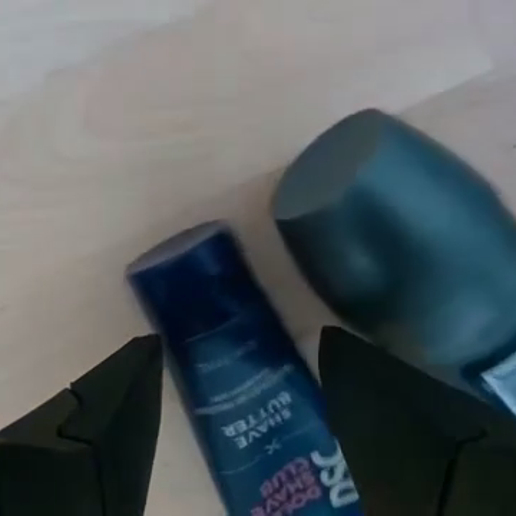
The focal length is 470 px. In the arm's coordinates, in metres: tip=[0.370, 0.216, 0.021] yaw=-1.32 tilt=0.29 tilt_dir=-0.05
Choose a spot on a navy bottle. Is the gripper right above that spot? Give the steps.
Navy bottle: at (228, 364)
Spot straight below the gripper: (238, 342)
Gap right in the picture: about -0.002 m
Gap up in the picture: about -0.006 m
Picture right, in the arm's axes = (cos(yaw), sin(yaw)) = (cos(-1.32), sin(-1.32)) = (0.248, -0.969)
Picture up, in the arm's axes = (-sin(yaw), cos(yaw)) = (0.969, 0.248)
Move = gap right * picture right + gap up * picture up = -0.002 * (0.248, -0.969) + (-0.006) * (0.969, 0.248) = (-0.006, 0.000) m
Goal = tip + move = (0.370, 0.216) + (-0.006, 0.000) = (0.364, 0.216) m
Length of the move = sqrt((-0.006)^2 + 0.000^2) = 0.006 m
Lined up (within 0.02 m)? 0.006 < 0.02, so yes
